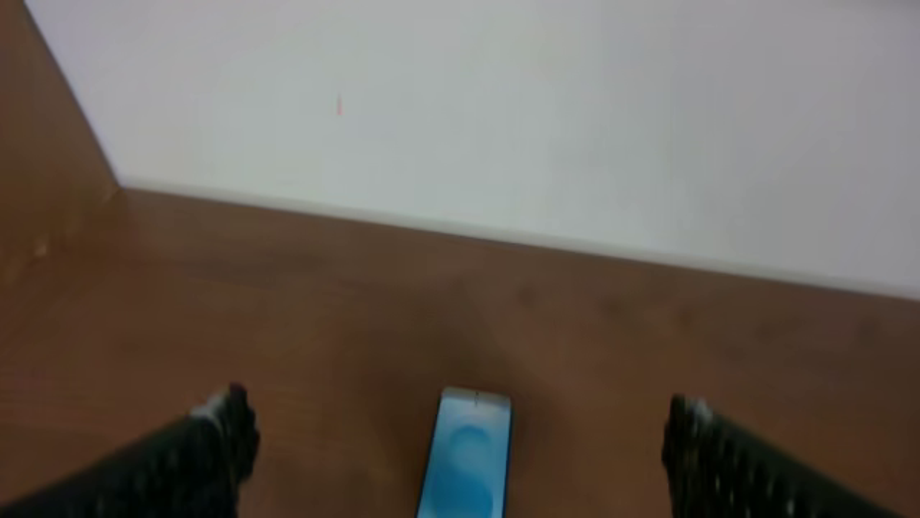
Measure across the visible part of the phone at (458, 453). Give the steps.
Actual span ≈ 7.4 cm
Opposite edges: (429, 451), (508, 458)
Span in the image = √((508 − 429)² + (458 − 451)²) = 79 px
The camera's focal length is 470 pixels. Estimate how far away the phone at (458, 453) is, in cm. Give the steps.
Distance = focal length × actual span ÷ span in the image = 470 × 7.4 ÷ 79 = 44.0 cm
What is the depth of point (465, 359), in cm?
52.2
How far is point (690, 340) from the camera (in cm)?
56.8
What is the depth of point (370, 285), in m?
0.589
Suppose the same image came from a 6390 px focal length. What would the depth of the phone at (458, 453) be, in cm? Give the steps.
Distance = focal length × actual span ÷ span in the image = 6390 × 7.4 ÷ 79 = 598.6 cm
